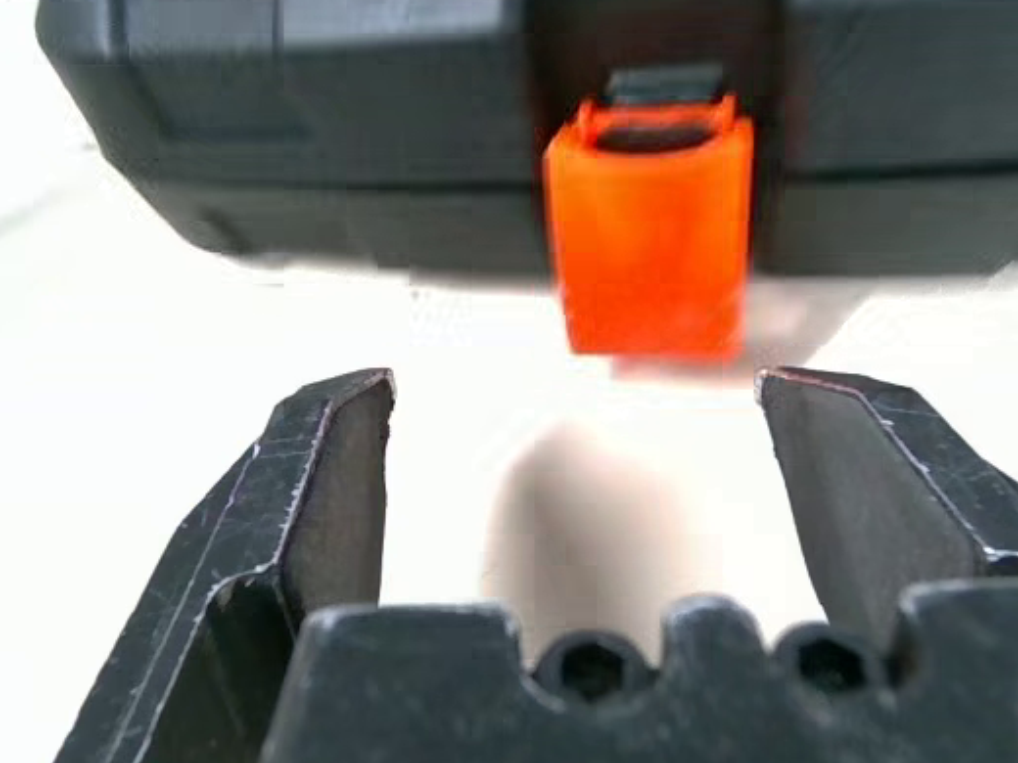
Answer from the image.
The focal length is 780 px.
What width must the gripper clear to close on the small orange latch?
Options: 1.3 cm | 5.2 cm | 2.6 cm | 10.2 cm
2.6 cm
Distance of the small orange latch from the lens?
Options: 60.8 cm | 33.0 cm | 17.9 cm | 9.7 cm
9.7 cm
